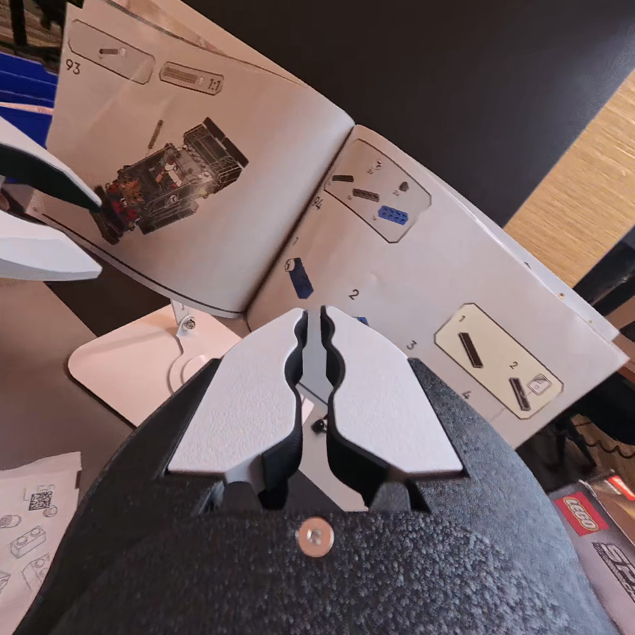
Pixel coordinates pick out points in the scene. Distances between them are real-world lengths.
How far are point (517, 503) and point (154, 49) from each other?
0.855 ft

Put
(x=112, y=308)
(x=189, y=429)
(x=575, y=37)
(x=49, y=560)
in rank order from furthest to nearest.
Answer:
(x=112, y=308)
(x=49, y=560)
(x=575, y=37)
(x=189, y=429)

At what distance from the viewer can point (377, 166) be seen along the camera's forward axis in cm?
14.8

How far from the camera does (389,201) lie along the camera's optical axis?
145 millimetres

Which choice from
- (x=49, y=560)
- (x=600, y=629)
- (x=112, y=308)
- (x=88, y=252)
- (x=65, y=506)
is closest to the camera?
(x=600, y=629)

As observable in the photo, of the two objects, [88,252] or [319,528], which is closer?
[319,528]

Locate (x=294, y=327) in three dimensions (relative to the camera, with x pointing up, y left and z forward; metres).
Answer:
(-0.004, 0.009, 0.112)

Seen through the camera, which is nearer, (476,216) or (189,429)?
(189,429)

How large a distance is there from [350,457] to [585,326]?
14.5 centimetres

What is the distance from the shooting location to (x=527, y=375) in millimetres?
150

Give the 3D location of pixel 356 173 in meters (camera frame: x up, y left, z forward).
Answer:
(0.072, -0.019, 0.152)

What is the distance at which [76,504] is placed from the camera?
204mm

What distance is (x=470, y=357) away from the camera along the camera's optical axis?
0.496 ft

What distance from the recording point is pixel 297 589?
42 mm

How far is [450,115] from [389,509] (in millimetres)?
178

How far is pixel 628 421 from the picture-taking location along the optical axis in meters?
1.467

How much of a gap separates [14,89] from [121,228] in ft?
2.011

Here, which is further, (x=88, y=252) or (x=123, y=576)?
(x=88, y=252)

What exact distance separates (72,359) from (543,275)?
0.373 meters

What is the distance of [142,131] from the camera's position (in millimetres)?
172

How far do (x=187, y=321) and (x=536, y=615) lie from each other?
1.174 feet

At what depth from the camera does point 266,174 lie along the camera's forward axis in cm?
15.4

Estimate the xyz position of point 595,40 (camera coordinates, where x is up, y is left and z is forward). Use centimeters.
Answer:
(12.3, -12.4, 13.9)
